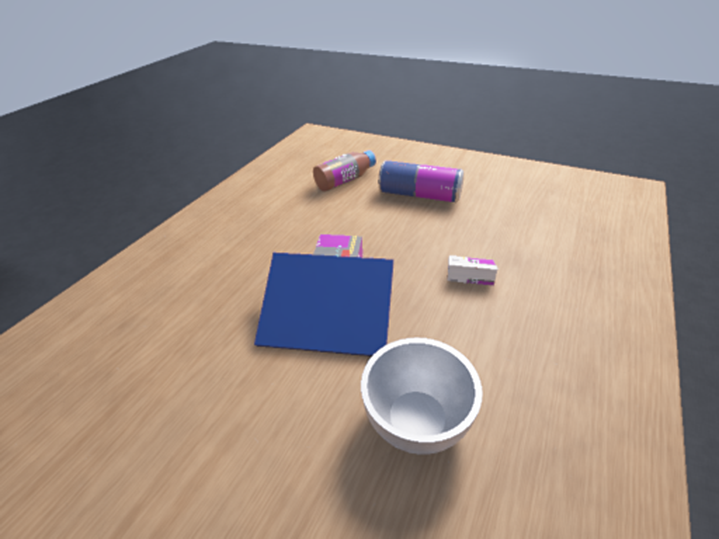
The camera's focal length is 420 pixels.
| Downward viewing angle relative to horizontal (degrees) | 41 degrees |
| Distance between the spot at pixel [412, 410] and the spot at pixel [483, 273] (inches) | 8.2 inches |
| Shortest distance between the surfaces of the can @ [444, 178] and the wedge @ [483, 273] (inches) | 4.9 inches |
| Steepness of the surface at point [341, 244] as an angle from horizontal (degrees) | 0 degrees |
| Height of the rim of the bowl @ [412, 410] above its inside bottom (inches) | 2.0 inches |
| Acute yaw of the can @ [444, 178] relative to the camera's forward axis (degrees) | 69 degrees |
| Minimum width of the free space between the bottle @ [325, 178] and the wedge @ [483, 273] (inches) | 9.7 inches |
